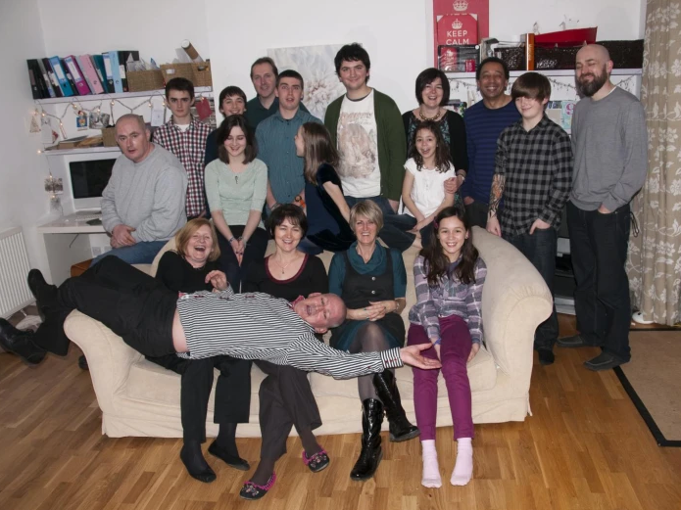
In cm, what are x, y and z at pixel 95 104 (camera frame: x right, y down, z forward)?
(-210, -129, 543)

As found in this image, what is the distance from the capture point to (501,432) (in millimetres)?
3077

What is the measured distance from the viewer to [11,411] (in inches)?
142

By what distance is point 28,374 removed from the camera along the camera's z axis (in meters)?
4.08

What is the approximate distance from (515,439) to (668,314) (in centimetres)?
186

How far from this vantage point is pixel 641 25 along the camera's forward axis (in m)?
4.40

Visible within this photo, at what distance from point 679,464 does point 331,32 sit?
3485 mm

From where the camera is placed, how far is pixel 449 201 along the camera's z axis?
375 centimetres

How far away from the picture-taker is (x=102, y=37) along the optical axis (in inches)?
206

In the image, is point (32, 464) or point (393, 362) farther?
point (32, 464)

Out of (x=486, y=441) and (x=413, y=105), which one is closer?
(x=486, y=441)

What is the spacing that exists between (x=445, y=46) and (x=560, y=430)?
8.79ft

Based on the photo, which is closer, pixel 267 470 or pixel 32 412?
pixel 267 470

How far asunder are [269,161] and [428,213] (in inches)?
42.0

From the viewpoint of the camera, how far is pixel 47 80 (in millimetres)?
5110

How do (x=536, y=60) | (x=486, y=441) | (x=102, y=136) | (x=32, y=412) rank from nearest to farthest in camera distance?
(x=486, y=441), (x=32, y=412), (x=536, y=60), (x=102, y=136)

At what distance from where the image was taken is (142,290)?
3106 millimetres

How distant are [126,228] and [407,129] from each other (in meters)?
1.88

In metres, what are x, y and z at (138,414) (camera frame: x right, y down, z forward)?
(-1.01, 0.80, 3.16)

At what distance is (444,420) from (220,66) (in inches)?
119

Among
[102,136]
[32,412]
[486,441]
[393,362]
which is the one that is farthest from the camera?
[102,136]

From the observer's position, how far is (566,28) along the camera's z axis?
455 centimetres

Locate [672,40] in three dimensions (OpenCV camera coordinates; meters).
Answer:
(2.03, -1.31, 3.77)
